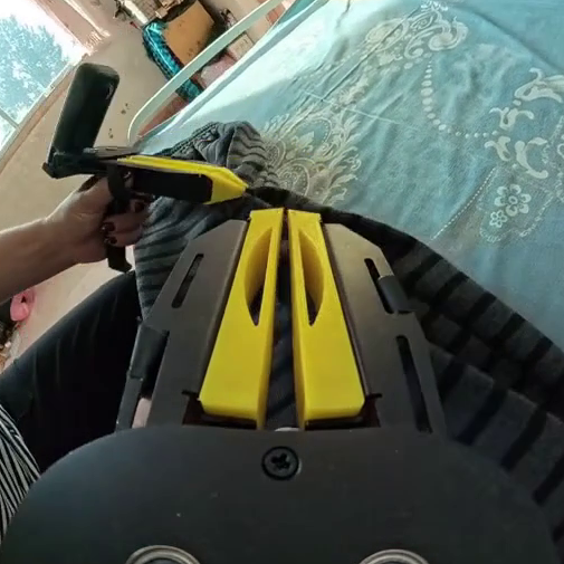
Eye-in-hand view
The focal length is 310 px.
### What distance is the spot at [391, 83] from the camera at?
419 mm

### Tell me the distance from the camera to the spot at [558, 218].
218 mm

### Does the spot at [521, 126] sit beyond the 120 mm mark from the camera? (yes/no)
yes

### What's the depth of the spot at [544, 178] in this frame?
237 mm

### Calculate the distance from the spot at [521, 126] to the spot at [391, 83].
235 mm

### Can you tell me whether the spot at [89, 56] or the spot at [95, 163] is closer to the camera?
the spot at [95, 163]

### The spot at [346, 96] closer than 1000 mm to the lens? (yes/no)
yes

